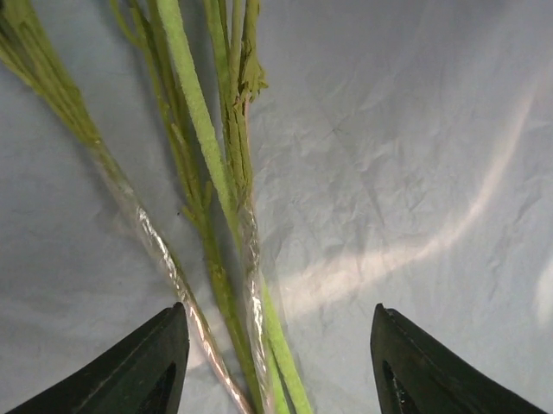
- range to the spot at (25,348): 13.4 cm
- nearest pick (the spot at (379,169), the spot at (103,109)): the spot at (103,109)
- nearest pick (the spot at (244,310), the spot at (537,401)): the spot at (244,310)
